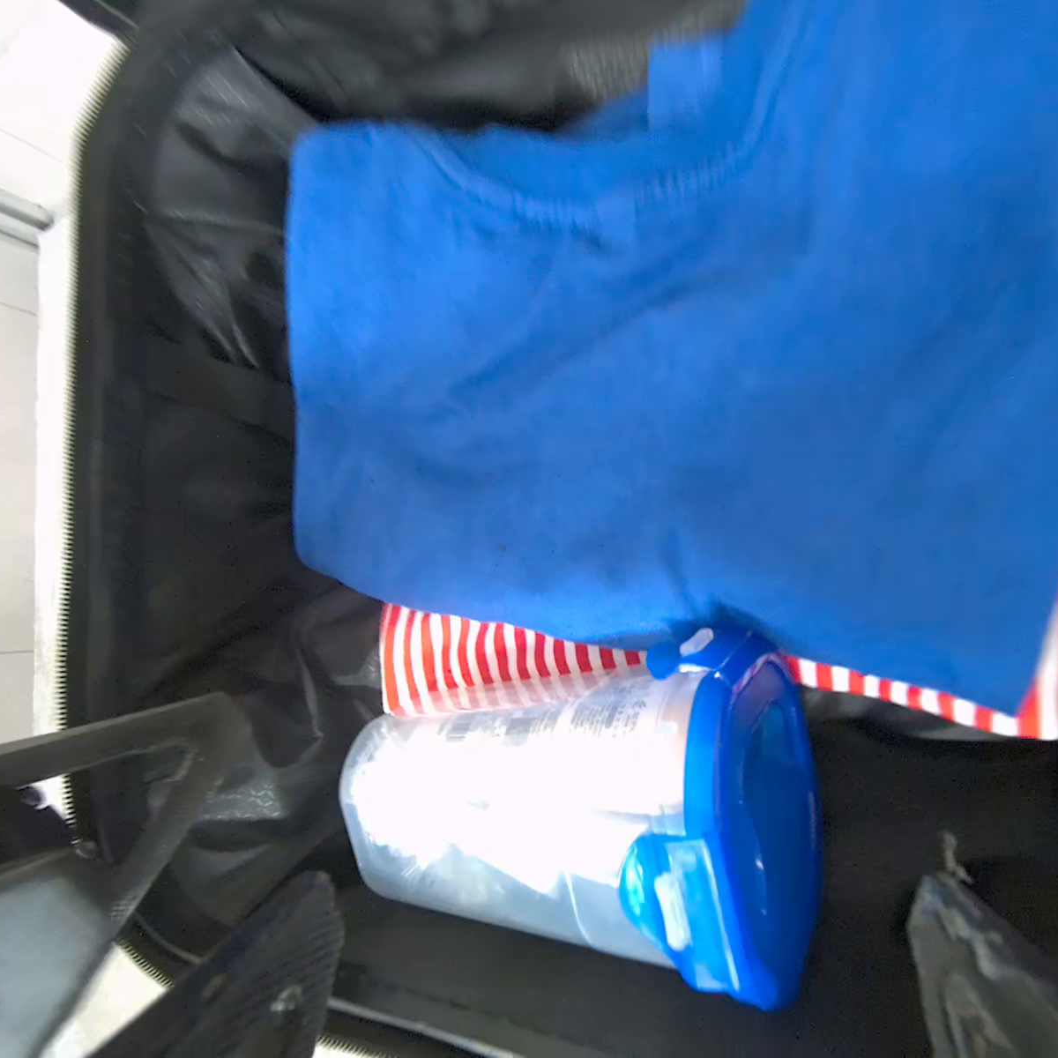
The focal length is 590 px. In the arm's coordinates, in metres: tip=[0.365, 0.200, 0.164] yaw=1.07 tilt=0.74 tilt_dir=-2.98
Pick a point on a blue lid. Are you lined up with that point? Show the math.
Blue lid: at (719, 883)
Spot straight below the gripper: (698, 828)
Offset right in the image ≈ 0.004 m
Offset up in the image ≈ -0.011 m
Image right, in the arm's axes = (cos(yaw), sin(yaw)) = (cos(1.07), sin(1.07)) = (0.480, 0.877)
Image up, in the arm's axes = (-sin(yaw), cos(yaw)) = (-0.877, 0.480)
Move = offset right × image right + offset up × image up = 0.004 × (0.480, 0.877) + (-0.011) × (-0.877, 0.480) = (0.012, -0.002) m
Goal = tip + move = (0.365, 0.200) + (0.012, -0.002) = (0.377, 0.198) m
Distance to move = √(0.012² + (-0.002)²) = 0.012 m
Lined up (within 0.02 m)? 0.012 < 0.02, so yes
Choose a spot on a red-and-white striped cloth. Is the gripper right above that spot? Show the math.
Red-and-white striped cloth: at (449, 655)
Spot straight below the gripper: (698, 828)
Offset right in the image ≈ -0.115 m
Offset up in the image ≈ 0.033 m
Image right, in the arm's axes = (cos(yaw), sin(yaw)) = (cos(1.07), sin(1.07)) = (0.480, 0.877)
Image up, in the arm's axes = (-sin(yaw), cos(yaw)) = (-0.877, 0.480)
Move = offset right × image right + offset up × image up = -0.115 × (0.480, 0.877) + 0.033 × (-0.877, 0.480) = (-0.084, -0.085) m
Goal = tip + move = (0.365, 0.200) + (-0.084, -0.085) = (0.281, 0.115) m
Distance to move = √((-0.084)² + (-0.085)²) = 0.120 m
Lined up (within 0.02 m)? 0.120 ≥ 0.02, so no
